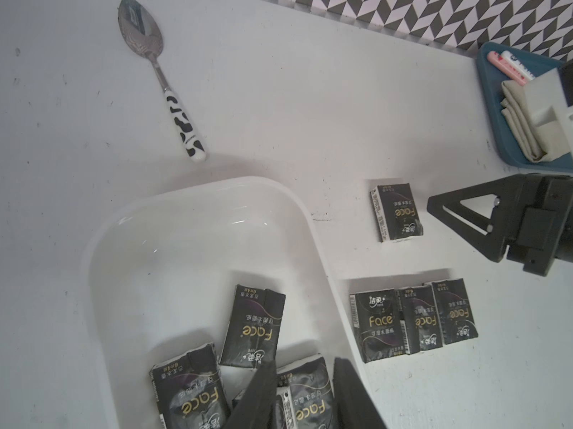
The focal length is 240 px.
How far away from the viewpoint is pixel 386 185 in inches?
11.84

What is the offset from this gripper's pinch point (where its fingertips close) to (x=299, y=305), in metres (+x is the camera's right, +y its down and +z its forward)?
(0.014, 0.036, 0.155)

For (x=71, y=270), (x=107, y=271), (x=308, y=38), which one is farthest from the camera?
(x=308, y=38)

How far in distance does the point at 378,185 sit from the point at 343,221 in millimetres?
60

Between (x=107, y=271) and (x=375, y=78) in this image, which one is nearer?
(x=107, y=271)

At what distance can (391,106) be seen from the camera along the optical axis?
36.3cm

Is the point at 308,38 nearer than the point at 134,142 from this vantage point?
No

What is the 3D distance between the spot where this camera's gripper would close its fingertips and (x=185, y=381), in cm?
15.2

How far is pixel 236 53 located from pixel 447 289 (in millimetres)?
376

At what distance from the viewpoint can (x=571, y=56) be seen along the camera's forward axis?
19.71 inches

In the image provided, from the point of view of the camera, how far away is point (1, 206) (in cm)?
21.0

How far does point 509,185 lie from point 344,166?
16.2cm

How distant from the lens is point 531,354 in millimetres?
312

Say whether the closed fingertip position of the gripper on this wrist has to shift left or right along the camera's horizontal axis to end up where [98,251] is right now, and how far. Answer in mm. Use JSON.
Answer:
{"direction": "left", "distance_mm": 128}

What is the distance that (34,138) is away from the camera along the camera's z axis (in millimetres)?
230

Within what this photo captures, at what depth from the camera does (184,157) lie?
26.3 centimetres

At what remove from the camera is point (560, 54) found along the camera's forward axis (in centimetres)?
49.4

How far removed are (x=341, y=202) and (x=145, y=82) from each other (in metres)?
0.260

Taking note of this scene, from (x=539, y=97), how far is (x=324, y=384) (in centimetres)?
28.1

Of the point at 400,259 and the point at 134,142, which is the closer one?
the point at 134,142

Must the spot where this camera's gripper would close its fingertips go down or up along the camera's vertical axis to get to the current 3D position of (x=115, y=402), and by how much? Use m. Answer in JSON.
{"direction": "down", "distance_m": 0.056}

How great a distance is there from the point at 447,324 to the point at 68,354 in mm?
368

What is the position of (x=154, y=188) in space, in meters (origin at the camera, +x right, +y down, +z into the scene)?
(-0.134, -0.024, 0.245)

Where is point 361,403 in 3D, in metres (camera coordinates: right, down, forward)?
(0.021, 0.049, 0.065)

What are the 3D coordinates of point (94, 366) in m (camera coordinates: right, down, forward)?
(-0.161, 0.120, 0.197)

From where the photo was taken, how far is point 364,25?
1.330 feet

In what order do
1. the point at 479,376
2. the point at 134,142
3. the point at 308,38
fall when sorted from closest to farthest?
the point at 134,142 < the point at 479,376 < the point at 308,38
